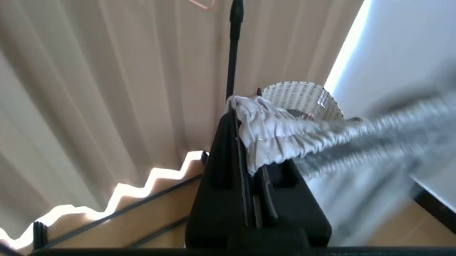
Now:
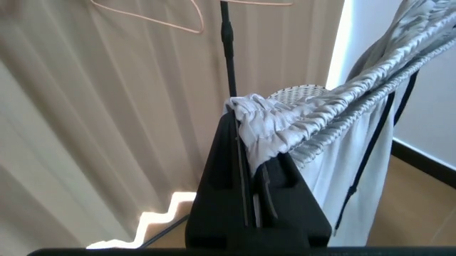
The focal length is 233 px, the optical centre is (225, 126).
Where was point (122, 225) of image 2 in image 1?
[94, 195]
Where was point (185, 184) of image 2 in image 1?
[166, 160]
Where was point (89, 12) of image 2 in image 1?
out of view
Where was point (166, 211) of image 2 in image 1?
[142, 185]
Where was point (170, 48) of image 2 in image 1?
[172, 16]
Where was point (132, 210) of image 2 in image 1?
[106, 182]
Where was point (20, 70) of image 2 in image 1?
out of view
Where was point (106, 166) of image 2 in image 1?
[84, 132]
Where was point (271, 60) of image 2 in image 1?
[276, 49]
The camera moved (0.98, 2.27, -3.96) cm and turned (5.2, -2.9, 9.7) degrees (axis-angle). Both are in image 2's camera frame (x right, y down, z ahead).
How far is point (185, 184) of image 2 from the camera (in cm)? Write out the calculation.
Same point in image 1: (166, 160)
Lens distortion: small
With the camera's turn undone = (166, 160) rotated by (-5.2, 2.9, -9.7) degrees = (186, 190)
Parallax in y = 190 - 184 = 6 px, too small to triangulate
Depth ≈ 107.9 cm
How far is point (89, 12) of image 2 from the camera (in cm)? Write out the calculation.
Same point in image 1: out of view, so can't triangulate
Depth ≈ 59.1 cm
